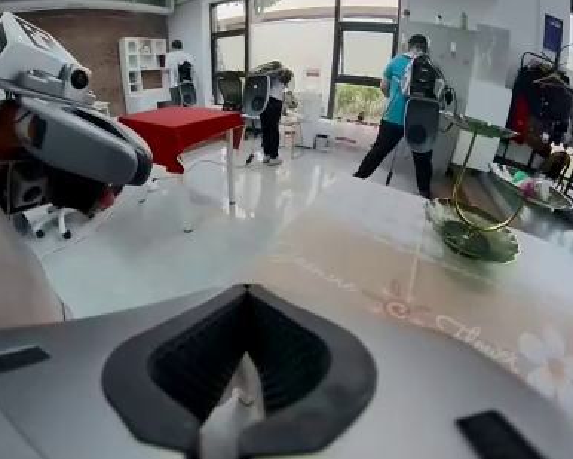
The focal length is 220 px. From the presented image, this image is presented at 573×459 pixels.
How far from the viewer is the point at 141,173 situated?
118mm

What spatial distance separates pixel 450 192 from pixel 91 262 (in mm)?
3333

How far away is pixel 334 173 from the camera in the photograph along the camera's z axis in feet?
8.65

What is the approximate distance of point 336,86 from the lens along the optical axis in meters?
3.16

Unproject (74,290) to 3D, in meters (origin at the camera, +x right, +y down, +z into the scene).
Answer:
(-1.216, 0.436, 1.006)

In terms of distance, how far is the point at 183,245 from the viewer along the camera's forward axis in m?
1.47

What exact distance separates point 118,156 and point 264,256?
0.34 metres

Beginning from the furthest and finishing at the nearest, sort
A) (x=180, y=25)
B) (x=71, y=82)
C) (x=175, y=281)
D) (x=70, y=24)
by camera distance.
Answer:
(x=180, y=25) → (x=70, y=24) → (x=175, y=281) → (x=71, y=82)

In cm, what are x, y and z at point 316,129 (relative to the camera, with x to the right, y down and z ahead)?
(50.0, -149.6, 321.7)

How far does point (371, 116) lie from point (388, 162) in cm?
93.1

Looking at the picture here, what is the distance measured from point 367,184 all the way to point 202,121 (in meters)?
1.06

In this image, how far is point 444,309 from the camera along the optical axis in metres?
0.35

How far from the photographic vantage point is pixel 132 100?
3226 millimetres

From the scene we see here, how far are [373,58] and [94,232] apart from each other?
4090 millimetres

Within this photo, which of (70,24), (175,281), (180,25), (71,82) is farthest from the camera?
(180,25)

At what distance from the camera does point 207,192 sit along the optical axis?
2.06 m

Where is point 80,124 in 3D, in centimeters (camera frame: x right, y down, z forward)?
(-11.5, -5.4, 8.5)

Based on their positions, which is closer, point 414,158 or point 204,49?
point 414,158

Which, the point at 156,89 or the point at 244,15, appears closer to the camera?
the point at 244,15

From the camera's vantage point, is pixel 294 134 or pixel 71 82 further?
pixel 294 134

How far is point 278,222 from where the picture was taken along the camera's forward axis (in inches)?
71.21

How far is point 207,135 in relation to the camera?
1283 millimetres

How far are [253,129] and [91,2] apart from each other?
3628mm
